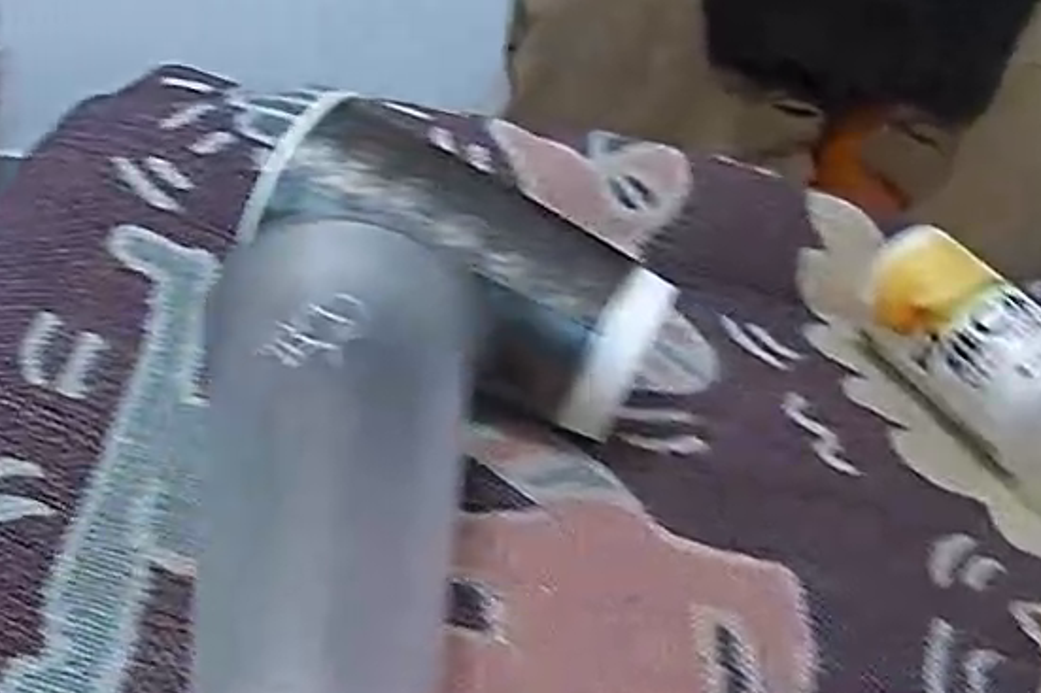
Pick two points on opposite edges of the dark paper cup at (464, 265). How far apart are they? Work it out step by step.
True span ≈ 14.4 cm
Edges: (276, 143), (637, 378)
Span in the image = √((637 - 276)² + (378 - 143)²) = 431 px
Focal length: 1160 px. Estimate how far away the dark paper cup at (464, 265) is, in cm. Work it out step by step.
Depth = focal length · true span / span in the image = 1160 · 14.4 / 431 = 38.8 cm
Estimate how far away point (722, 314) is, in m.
0.518
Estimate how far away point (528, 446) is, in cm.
40.0
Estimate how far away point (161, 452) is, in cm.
35.2
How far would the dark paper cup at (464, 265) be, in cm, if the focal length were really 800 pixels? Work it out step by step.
Depth = focal length · true span / span in the image = 800 · 14.4 / 431 = 26.7 cm
